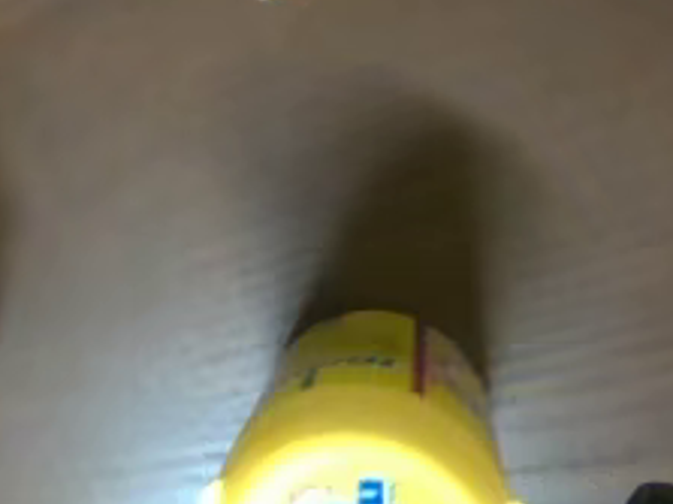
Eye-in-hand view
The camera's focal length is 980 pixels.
depth of the surface at [279, 387]: 21 cm
the surface at [158, 64] camera depth: 26 cm
the surface at [330, 37] depth (from camera): 26 cm
